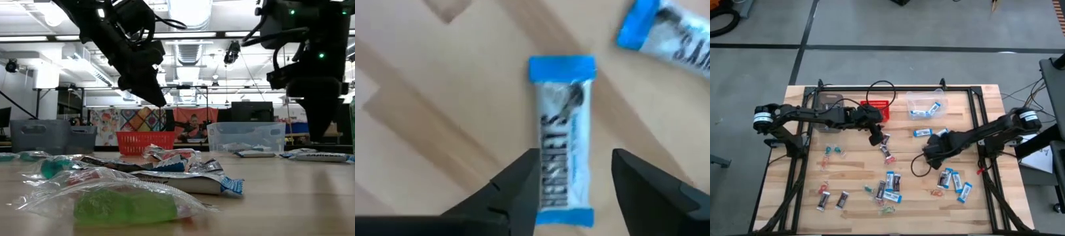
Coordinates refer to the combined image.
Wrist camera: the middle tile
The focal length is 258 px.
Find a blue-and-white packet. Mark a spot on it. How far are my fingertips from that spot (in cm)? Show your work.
Where the fingertips would meet: pixel (584, 163), depth ~ 10.9 cm
Blue-and-white packet: pixel (562, 140), depth ~ 13.1 cm
Forward = object depth - fingertip depth = 13.1 - 10.9 = 2.2 cm
Right of the fingertips ~ -0.9 cm
Down from the fingertips ~ -0.8 cm
Distance = sqrt(forward**2 + right**2 + down**2) = sqrt(2.2**2 + (-0.9)**2 + (-0.8)**2) = 2.5 cm
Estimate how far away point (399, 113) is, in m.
0.127
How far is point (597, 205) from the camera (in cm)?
15.5
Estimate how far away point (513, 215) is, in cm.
6.1
